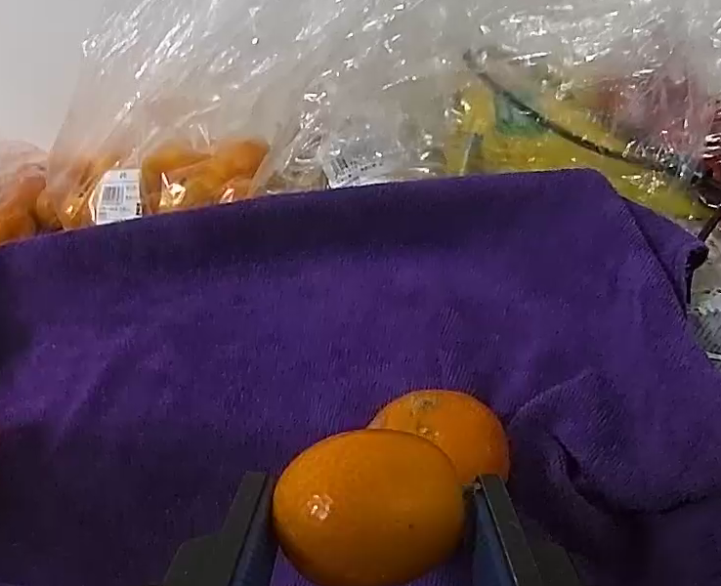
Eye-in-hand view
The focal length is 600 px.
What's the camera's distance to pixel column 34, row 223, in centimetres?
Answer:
40.4 cm
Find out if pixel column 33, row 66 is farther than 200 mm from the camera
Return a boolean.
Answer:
true
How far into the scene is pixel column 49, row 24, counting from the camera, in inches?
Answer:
15.3 in
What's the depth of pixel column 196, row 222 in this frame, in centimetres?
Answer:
28.6 cm
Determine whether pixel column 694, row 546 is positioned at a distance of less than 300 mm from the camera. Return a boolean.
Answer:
true
